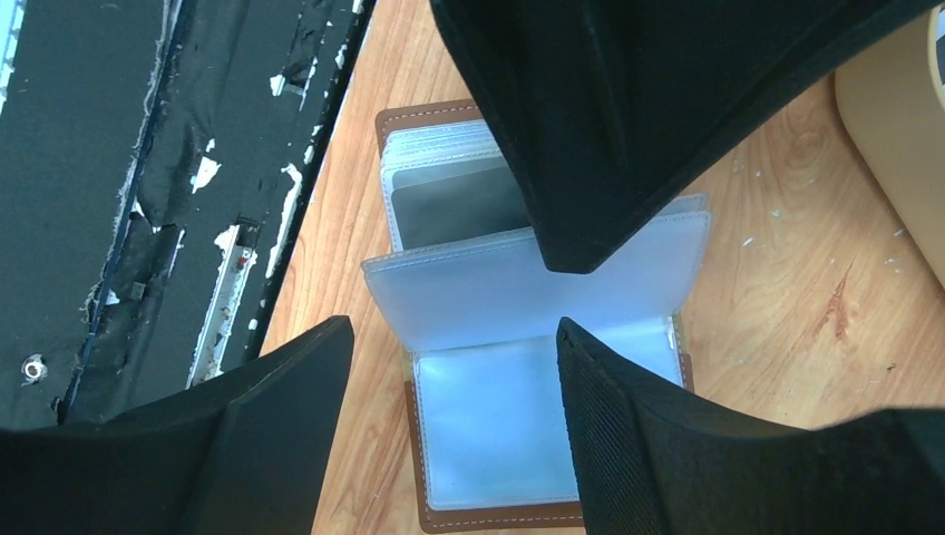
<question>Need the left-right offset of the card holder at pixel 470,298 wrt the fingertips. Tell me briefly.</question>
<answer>Around 0.7 cm to the right.</answer>
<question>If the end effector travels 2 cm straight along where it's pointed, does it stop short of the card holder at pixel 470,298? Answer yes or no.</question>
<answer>no</answer>
